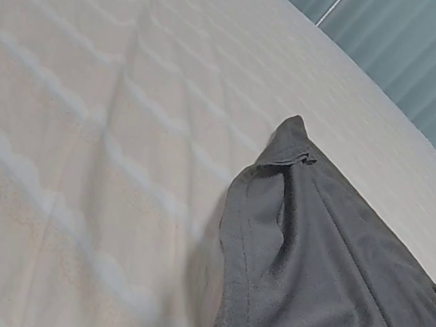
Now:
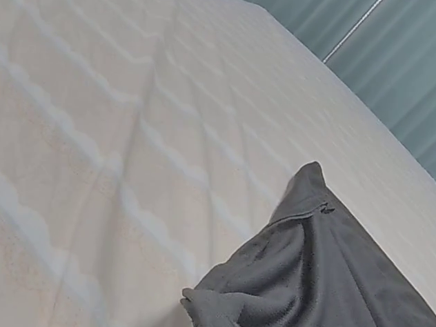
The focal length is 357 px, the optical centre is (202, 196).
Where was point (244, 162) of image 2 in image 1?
[226, 115]
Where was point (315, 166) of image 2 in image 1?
[297, 119]
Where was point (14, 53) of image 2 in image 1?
[4, 21]
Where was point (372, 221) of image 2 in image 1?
[357, 174]
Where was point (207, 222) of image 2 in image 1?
[188, 168]
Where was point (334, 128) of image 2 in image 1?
[322, 87]
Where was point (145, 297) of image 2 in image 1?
[127, 231]
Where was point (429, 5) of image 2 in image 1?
out of view
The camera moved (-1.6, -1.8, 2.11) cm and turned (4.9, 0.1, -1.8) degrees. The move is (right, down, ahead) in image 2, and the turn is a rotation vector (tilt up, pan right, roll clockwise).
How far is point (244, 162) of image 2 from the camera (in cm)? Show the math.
Match in image 1: (226, 115)
Lens distortion: small
Without the rotation = (226, 115) rotated by (-4.9, -0.1, 1.8) degrees = (227, 147)
Parallax in x = 227 - 244 = -17 px
Pixels from centre = 227 - 202 = 25 px
Depth = (focal length * move right - pixels from centre * move ahead) / parallax = (357 * (-1.6) - 25 * 2.11) / (-17) = (-571.2 - 52.75) / (-17) = -623.95 / (-17) = 36.7 cm
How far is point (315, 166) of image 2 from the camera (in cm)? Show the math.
Match in image 1: (297, 119)
Lens distortion: small
Without the rotation = (297, 119) rotated by (-4.9, -0.1, 1.8) degrees = (297, 153)
Parallax in x = 297 - 315 = -18 px
Pixels from centre = 297 - 202 = 95 px
Depth = (focal length * move right - pixels from centre * move ahead) / parallax = (357 * (-1.6) - 95 * 2.11) / (-18) = (-571.2 - 200.45) / (-18) = -771.65 / (-18) = 42.9 cm
